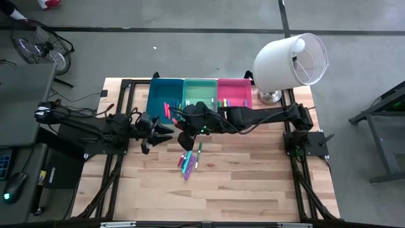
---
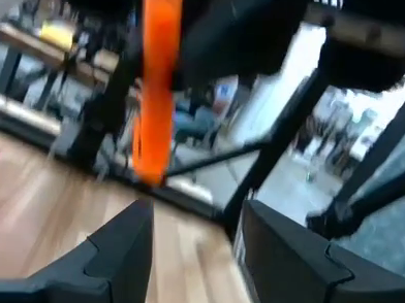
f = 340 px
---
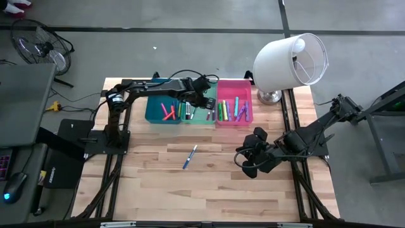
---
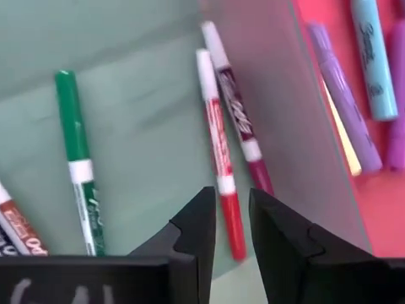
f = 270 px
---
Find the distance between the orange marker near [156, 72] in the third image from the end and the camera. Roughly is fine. Approximately 0.11 metres.
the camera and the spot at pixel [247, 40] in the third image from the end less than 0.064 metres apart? No.
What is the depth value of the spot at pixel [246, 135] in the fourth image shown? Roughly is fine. Approximately 0.17 metres.
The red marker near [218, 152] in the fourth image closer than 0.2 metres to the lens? Yes.
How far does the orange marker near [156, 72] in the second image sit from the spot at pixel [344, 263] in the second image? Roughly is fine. Approximately 0.08 metres.
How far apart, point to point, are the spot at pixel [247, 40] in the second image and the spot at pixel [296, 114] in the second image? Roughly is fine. Approximately 0.59 metres.
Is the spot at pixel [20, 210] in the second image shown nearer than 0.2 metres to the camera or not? No.
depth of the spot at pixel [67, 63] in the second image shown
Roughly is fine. Approximately 1.60 metres.
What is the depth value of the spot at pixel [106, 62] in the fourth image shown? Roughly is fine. Approximately 0.15 metres.
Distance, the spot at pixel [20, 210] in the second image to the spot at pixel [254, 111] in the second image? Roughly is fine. Approximately 3.50 metres.
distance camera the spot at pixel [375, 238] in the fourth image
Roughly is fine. Approximately 0.22 metres.
